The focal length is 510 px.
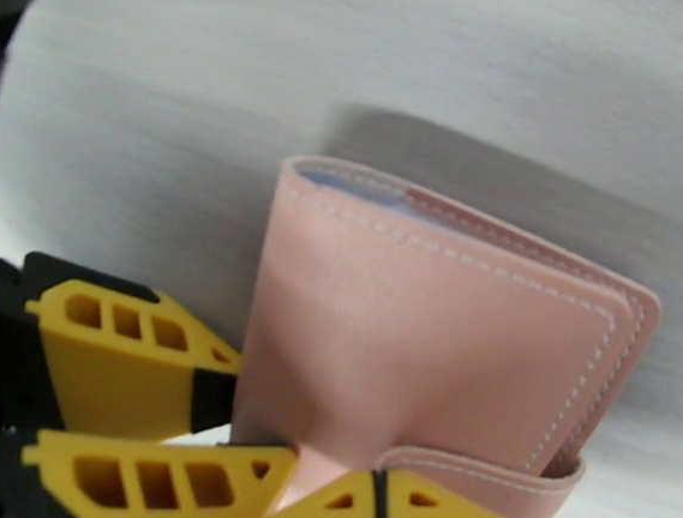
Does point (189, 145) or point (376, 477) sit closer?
point (376, 477)

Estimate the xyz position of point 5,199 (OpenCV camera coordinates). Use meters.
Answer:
(-0.135, -0.022, 0.164)

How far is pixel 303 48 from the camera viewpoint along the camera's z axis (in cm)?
10.4

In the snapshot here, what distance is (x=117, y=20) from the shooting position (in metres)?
0.12

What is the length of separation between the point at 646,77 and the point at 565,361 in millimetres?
56

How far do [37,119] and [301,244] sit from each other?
11.9cm

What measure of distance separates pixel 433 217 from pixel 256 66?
54mm

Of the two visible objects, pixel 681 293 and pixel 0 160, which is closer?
pixel 681 293

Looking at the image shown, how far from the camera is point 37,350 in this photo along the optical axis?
0.318 ft

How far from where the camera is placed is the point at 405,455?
9.4 centimetres

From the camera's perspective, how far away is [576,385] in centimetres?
8.1

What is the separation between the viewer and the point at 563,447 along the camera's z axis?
89 millimetres

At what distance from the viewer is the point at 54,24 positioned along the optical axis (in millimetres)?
132

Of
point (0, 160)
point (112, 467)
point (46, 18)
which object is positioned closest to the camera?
point (112, 467)

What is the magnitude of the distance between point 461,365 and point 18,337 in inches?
3.70

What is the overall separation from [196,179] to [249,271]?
2.7cm

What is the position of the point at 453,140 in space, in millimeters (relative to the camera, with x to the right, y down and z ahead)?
(22, -23, 97)

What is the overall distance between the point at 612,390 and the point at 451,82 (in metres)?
0.07

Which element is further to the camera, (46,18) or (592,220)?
(46,18)

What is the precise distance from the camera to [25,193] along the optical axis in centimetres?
15.6

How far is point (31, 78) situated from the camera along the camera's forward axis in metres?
0.14

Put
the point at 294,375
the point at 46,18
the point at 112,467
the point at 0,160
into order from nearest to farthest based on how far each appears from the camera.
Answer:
1. the point at 112,467
2. the point at 294,375
3. the point at 46,18
4. the point at 0,160

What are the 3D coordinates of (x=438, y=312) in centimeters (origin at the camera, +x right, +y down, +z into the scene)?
(1.7, 0.9, 8.7)
